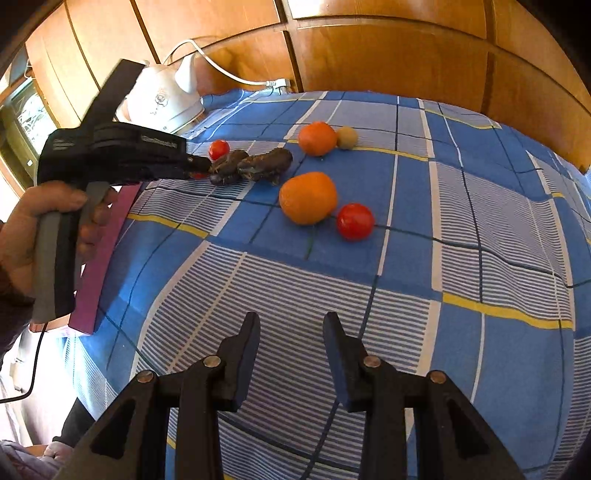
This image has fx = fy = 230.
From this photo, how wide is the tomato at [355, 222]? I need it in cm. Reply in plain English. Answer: The true width of the tomato at [355, 222] is 2.7 cm.
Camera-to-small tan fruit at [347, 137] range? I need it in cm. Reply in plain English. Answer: The picture puts the small tan fruit at [347, 137] at a depth of 21.1 cm.
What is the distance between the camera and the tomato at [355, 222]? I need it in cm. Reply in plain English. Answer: Measured from the camera, the tomato at [355, 222] is 14.2 cm away.
